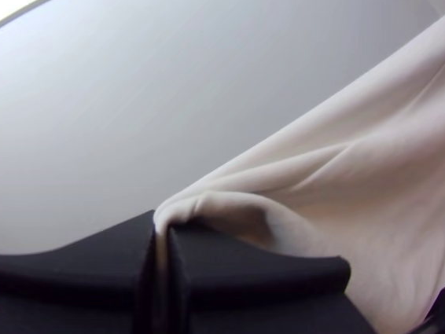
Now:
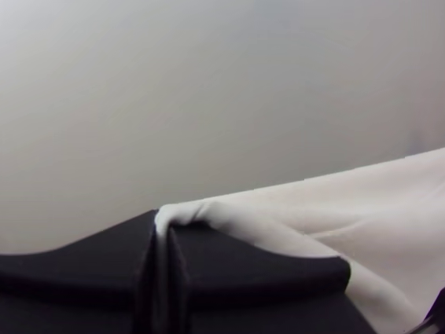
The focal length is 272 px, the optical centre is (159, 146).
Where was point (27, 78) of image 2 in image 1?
[92, 229]
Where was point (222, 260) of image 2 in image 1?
on the gripper
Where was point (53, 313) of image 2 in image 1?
on the gripper
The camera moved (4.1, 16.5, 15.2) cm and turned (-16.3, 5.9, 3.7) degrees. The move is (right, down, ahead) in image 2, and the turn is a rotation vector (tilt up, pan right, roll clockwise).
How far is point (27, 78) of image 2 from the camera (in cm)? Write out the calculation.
Match in image 1: (92, 229)
Lens distortion: too large to triangulate
Depth ≈ 47.0 cm
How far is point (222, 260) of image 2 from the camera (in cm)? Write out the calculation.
Match in image 1: it moves with the camera, so can't triangulate
Depth ≈ 5.3 cm
